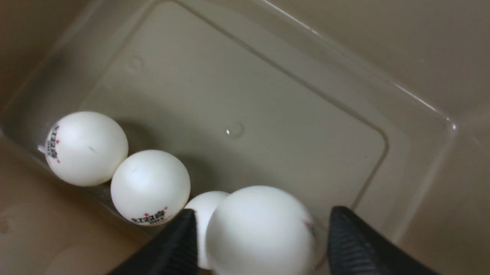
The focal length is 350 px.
The table tennis ball near (85, 148) measures 3.7 cm across.
